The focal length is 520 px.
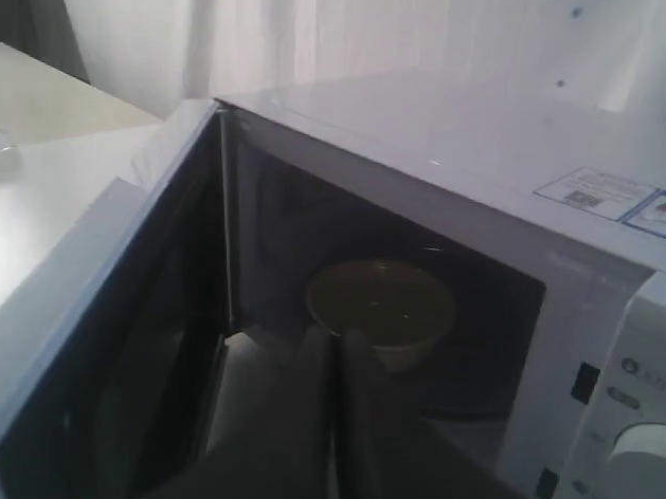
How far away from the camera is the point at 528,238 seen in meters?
0.248

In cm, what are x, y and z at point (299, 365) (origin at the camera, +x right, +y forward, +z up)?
(-0.6, 9.7, -2.1)

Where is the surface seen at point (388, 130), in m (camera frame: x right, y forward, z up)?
(0.042, 0.391, 0.090)

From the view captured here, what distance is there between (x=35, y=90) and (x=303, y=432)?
165.6 centimetres

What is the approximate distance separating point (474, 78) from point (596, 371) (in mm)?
574

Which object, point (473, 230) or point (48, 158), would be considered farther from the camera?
point (48, 158)

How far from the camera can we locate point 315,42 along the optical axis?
925 millimetres

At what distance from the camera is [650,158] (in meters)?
0.386

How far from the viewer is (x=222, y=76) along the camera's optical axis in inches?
46.23

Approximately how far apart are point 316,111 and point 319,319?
16.4cm

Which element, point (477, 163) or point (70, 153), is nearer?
point (477, 163)

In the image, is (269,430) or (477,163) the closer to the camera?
(269,430)

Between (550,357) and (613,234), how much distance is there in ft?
0.246

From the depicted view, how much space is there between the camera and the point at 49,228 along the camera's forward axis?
755mm

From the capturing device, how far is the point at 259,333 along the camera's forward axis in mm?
470

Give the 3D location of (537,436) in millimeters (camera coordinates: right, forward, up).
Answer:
(93, 245, -85)

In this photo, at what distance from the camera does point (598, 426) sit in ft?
0.731

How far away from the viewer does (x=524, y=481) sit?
0.260m

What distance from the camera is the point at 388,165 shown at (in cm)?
31.7

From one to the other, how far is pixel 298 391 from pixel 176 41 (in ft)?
4.302

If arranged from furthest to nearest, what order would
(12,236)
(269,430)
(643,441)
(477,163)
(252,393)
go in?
1. (12,236)
2. (252,393)
3. (477,163)
4. (643,441)
5. (269,430)

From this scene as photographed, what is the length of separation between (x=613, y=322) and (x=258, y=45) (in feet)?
3.233

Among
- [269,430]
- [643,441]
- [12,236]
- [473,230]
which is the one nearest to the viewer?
[269,430]
